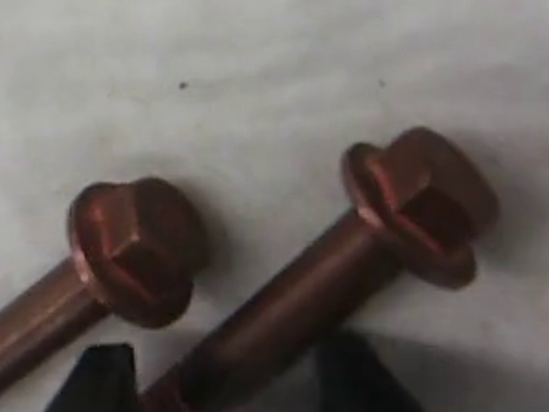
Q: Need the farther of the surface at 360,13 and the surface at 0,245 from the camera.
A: The surface at 0,245.
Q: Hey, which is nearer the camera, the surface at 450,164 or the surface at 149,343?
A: The surface at 450,164.
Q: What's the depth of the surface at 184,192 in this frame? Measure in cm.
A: 12.4 centimeters.
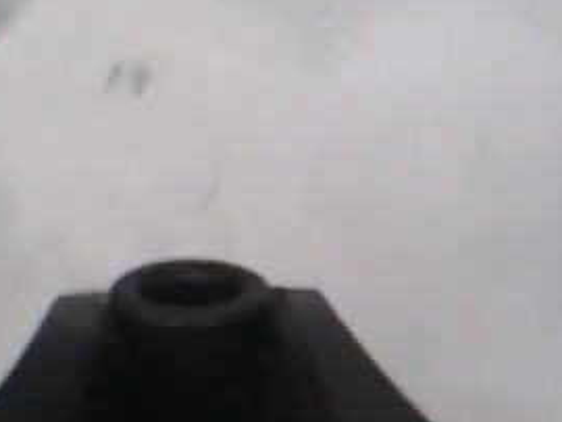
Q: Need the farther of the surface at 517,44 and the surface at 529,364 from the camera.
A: The surface at 517,44.
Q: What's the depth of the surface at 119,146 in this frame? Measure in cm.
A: 34.6 centimeters.
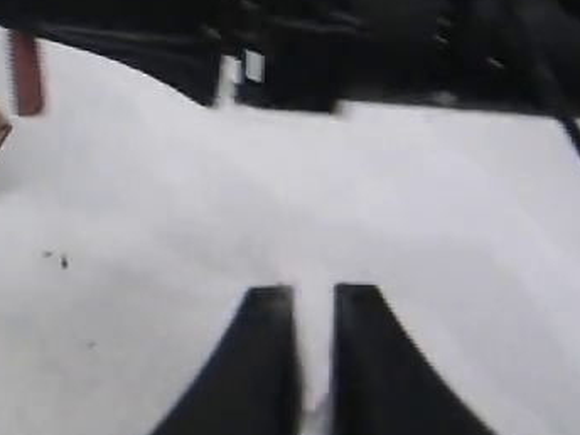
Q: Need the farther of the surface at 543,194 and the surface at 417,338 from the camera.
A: The surface at 543,194.
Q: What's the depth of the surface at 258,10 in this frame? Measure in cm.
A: 22.1 centimeters.
